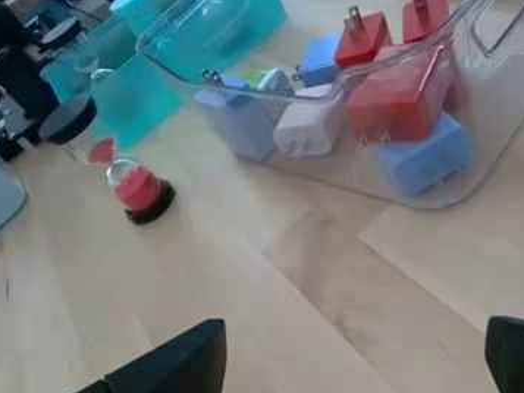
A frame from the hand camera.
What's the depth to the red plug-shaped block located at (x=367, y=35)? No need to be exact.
30 centimeters
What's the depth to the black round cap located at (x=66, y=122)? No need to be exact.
33 centimeters
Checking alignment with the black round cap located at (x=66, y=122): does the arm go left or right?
left
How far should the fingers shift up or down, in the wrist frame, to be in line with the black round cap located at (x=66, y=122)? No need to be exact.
3 centimeters up
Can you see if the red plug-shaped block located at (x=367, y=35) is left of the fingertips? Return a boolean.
false
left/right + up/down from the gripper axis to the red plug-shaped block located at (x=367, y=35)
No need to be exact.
2 centimeters right, 8 centimeters up
